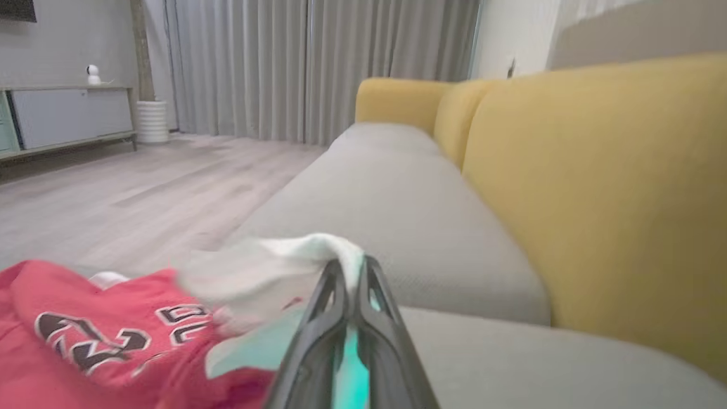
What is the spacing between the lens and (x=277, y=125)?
3.68 m

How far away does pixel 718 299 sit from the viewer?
16.21 inches

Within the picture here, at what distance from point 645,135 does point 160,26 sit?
13.587ft

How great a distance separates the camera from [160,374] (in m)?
0.17

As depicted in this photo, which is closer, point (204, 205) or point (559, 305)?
point (559, 305)

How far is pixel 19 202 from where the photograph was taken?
1533mm

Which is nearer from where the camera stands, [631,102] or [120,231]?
[631,102]

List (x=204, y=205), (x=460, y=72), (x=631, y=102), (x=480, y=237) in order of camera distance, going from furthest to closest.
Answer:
(x=460, y=72)
(x=204, y=205)
(x=480, y=237)
(x=631, y=102)

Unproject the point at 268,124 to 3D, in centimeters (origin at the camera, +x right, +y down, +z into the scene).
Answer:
(-99.7, -83.5, 368.4)

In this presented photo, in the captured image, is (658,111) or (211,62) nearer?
(658,111)

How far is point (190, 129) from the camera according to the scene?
378.6cm

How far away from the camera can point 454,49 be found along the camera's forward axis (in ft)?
10.92

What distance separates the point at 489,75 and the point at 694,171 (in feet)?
7.70

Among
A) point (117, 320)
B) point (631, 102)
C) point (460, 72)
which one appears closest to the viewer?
point (117, 320)

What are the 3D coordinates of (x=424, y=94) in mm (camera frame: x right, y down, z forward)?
(436, -789, 2620)

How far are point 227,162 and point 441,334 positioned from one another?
2545mm

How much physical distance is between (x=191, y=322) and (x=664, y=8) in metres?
1.21

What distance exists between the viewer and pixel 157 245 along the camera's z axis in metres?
1.24

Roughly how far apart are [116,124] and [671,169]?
308.4 cm

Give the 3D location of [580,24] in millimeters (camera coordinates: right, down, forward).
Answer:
(772, -641, 1311)

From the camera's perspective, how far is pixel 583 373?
292 mm

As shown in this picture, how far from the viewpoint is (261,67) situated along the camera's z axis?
11.568 feet

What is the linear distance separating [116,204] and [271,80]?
231.8 centimetres
